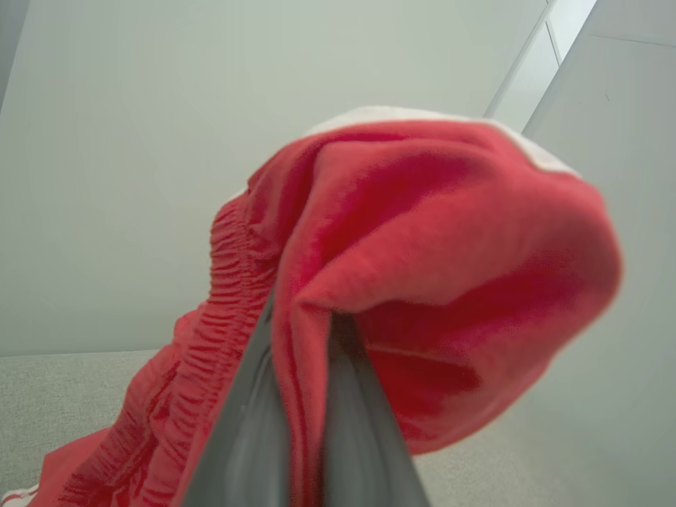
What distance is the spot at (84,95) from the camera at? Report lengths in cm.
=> Maybe 41.2 cm.
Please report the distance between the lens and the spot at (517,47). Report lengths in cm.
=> Close to 94.7 cm.
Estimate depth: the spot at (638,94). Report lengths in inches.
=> Close to 30.1 in.
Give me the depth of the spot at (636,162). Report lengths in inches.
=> Looks like 29.7 in.
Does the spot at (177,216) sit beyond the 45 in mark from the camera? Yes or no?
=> No.
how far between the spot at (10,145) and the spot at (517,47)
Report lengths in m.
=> Straight line: 1.135 m.
